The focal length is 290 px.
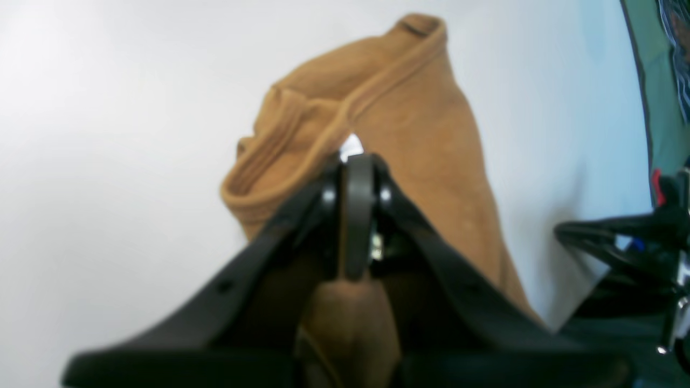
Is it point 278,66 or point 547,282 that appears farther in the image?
point 547,282

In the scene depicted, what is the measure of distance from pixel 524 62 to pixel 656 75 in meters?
0.336

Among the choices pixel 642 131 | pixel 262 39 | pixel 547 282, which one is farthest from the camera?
pixel 642 131

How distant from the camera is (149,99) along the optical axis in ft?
0.393

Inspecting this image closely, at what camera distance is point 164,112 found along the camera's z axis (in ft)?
0.402

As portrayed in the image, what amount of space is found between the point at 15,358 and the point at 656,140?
67.4 cm

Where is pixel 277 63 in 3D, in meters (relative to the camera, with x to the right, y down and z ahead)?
(-0.037, -0.068, 0.150)

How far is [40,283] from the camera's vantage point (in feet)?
0.335

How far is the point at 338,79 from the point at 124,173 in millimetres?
110

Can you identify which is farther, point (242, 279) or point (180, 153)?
point (180, 153)

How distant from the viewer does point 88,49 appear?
0.361 ft

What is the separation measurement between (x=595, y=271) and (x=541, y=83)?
0.763 feet

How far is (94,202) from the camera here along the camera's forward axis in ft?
0.361

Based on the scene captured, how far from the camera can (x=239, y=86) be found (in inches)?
5.47

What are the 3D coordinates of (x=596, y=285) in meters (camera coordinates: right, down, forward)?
(0.293, 0.106, 0.346)

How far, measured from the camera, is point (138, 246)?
11.6 cm

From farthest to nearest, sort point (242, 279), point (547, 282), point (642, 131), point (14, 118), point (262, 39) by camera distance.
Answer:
1. point (642, 131)
2. point (547, 282)
3. point (262, 39)
4. point (14, 118)
5. point (242, 279)

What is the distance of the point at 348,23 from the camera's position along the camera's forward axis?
17.2 centimetres

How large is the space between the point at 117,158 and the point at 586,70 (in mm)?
433

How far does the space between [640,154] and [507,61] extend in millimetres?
306

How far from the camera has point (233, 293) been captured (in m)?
0.061

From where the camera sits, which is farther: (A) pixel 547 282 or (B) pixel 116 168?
(A) pixel 547 282

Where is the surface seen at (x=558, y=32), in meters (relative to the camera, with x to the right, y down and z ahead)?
(0.212, -0.169, 0.297)
